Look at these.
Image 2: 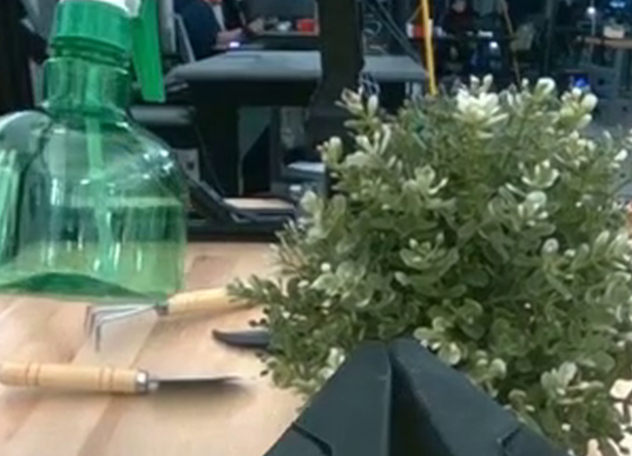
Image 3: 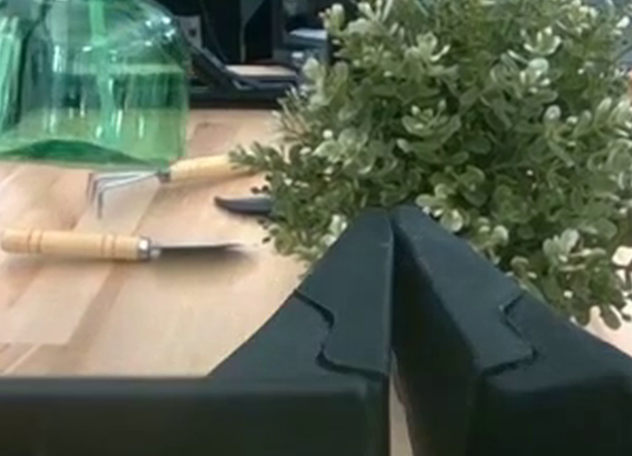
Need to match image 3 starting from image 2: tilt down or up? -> down
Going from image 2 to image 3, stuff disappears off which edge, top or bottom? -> top
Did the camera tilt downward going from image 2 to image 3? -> yes
